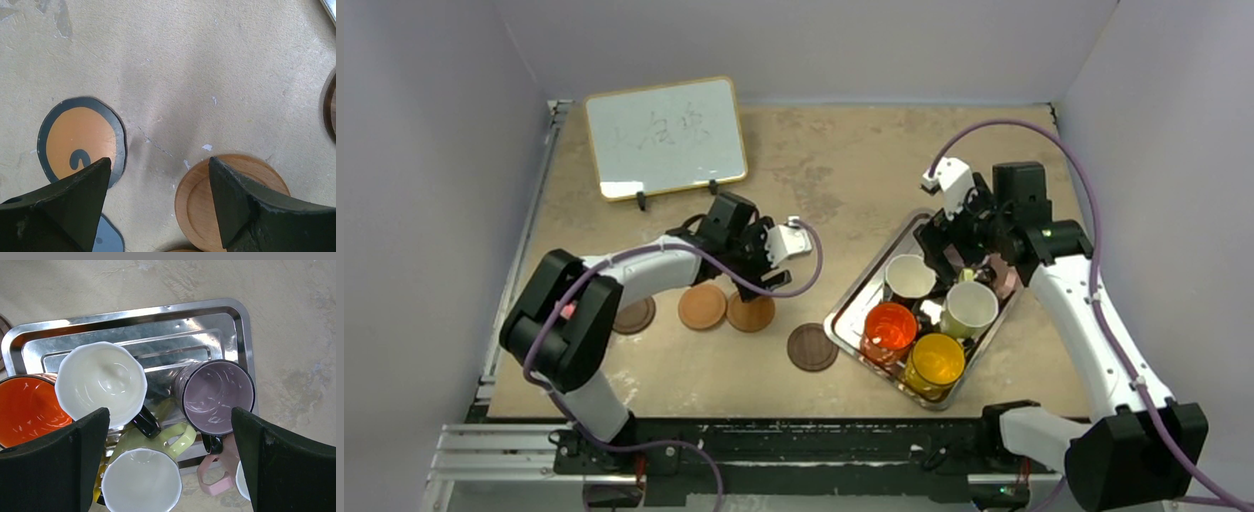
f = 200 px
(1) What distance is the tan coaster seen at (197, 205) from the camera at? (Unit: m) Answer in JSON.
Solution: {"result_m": 0.17}
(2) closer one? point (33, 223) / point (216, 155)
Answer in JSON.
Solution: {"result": "point (33, 223)"}
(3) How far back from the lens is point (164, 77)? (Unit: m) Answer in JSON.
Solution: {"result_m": 0.16}
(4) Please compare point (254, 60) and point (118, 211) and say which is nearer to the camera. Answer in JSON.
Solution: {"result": "point (254, 60)"}
